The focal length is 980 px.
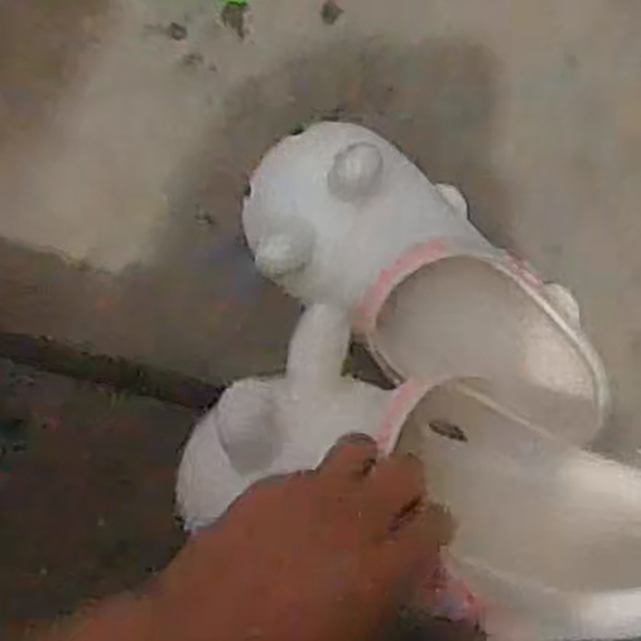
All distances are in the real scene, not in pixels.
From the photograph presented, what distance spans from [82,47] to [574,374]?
0.353 meters

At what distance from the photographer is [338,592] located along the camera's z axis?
1.145 ft

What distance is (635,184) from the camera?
0.538 metres

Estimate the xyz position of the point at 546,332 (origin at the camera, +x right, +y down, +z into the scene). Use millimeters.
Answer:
(122, 6, 512)

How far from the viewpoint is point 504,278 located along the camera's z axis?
51.5cm

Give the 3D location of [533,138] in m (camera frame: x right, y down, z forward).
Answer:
(0.123, -0.105, 0.556)

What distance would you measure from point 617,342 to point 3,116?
0.388 m

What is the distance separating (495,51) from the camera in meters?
0.565

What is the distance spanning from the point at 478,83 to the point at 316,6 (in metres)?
0.105

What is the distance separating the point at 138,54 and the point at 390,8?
15.3cm

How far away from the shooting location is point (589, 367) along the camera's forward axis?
513mm

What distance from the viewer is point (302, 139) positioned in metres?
0.546

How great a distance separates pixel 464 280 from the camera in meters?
0.512

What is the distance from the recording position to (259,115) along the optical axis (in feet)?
1.932

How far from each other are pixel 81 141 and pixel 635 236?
13.06 inches

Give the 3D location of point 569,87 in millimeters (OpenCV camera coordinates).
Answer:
(143, -133, 549)

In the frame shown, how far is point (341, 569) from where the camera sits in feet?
1.152
